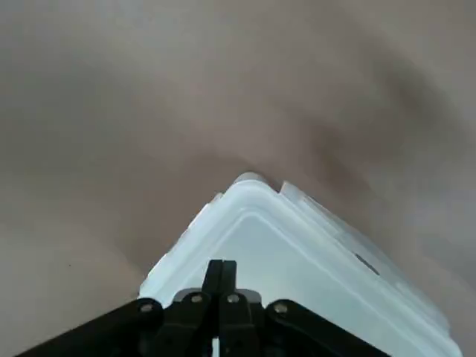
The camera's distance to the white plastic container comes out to 0.181 m.
